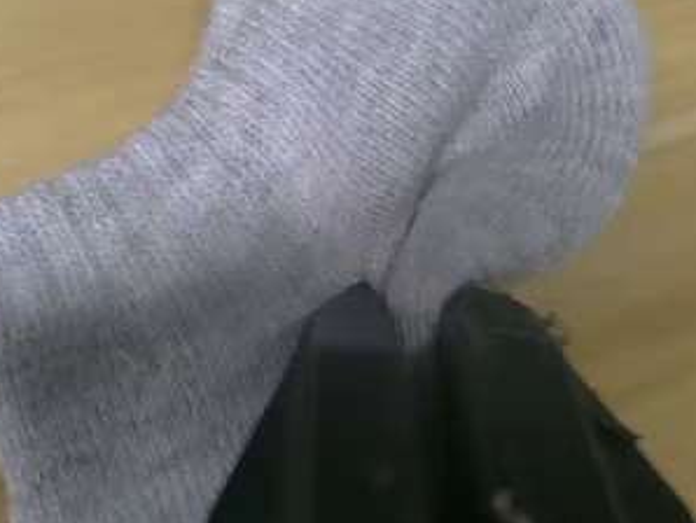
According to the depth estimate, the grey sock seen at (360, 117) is 96 millimeters from the camera.
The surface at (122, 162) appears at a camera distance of 94 millimeters.
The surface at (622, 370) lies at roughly 110 millimeters from the camera.
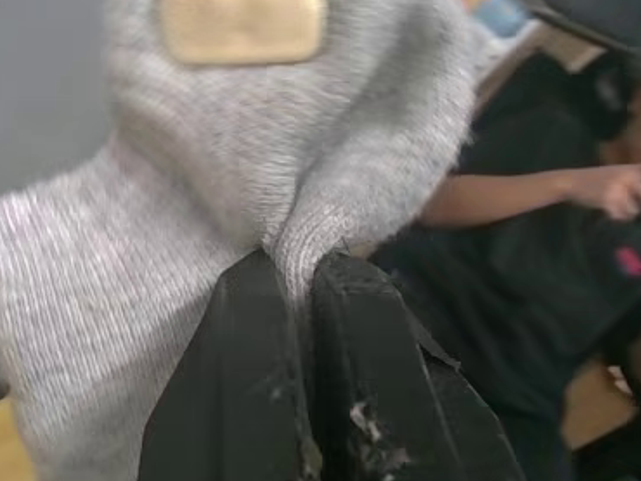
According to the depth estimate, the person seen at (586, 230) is 1078 millimeters from the camera.
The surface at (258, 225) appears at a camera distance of 97 millimeters.
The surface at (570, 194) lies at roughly 997 millimeters from the camera.
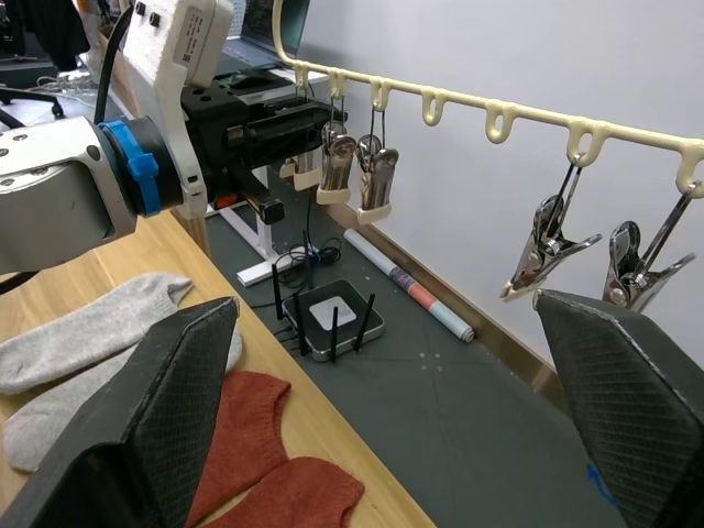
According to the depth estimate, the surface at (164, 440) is 66 millimeters from the camera.
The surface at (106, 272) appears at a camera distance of 468 millimeters.
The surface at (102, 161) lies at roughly 198 millimeters from the camera.
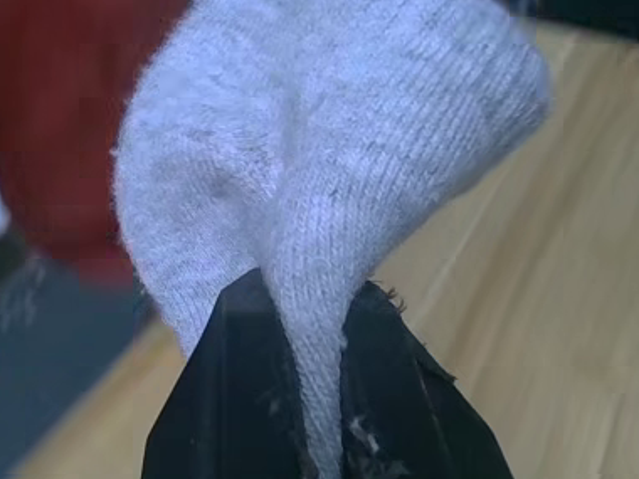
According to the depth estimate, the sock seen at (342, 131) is 81 millimeters from the camera.
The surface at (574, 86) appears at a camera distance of 451 millimeters.
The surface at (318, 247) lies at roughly 75 millimeters from the camera.
